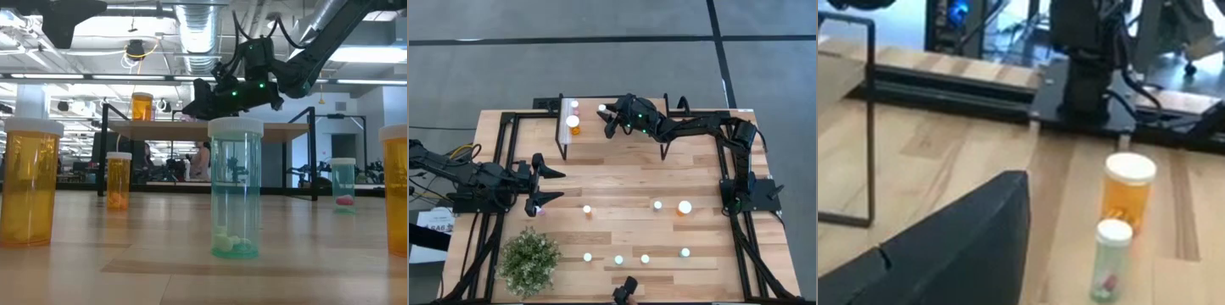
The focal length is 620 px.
### need distance the spot at pixel (x=1116, y=66) to the spot at pixel (x=1152, y=260)
In mm, please.
About 265 mm

### What's the range from the camera to the table located at (x=1172, y=254)? In mm, please.
About 546 mm

### Tell me how far it is between the table located at (x=1172, y=254) and the spot at pixel (x=1035, y=140). In mm, please.
About 231 mm

### Which is at less depth: the spot at pixel (x=1053, y=211) or the spot at pixel (x=1210, y=148)?
The spot at pixel (x=1053, y=211)

### I'd like the distance from the camera to the spot at pixel (x=1035, y=140). In mm, please.
About 714 mm

### Can you measure the spot at pixel (x=1210, y=148) to the spot at pixel (x=1091, y=283)? In mm, please.
About 309 mm

### Estimate the distance that separates the spot at pixel (x=1053, y=211) and the spot at pixel (x=907, y=36). In mm, please.
About 2757 mm

